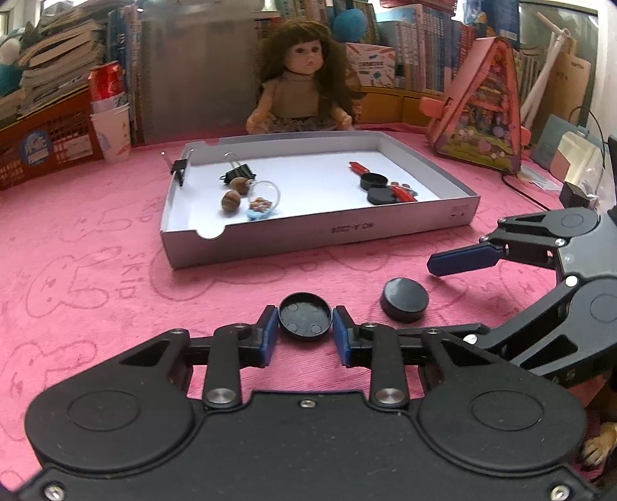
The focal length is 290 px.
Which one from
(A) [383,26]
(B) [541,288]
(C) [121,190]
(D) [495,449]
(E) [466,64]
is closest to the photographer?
(D) [495,449]

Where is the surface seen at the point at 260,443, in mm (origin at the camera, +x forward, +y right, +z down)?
(45, -9, 39)

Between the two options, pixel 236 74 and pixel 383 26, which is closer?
pixel 236 74

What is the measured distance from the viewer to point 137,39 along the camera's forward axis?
0.360 metres

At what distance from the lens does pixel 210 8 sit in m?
0.382

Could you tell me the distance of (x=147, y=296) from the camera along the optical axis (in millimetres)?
183

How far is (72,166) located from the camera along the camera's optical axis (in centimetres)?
41.8

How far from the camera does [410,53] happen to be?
20.12 inches

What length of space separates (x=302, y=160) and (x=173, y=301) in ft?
0.886

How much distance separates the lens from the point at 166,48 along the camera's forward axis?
1.307 ft

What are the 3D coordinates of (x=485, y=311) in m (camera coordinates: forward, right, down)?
(0.184, 0.135, 0.052)

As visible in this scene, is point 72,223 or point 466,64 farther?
point 466,64

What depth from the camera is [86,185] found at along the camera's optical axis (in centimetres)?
34.0

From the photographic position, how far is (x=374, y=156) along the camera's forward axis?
0.419 meters

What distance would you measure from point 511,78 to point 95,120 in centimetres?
71.1

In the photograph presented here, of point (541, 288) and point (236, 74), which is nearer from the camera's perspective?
point (541, 288)

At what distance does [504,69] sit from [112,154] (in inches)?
27.33

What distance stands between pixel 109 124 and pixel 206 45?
0.749 ft

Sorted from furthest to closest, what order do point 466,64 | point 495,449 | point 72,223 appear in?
point 466,64
point 72,223
point 495,449

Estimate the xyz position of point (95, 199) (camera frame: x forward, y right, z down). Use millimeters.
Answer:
(300, -280, -58)

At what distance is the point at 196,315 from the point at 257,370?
57 millimetres

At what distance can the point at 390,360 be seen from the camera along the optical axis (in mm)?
77
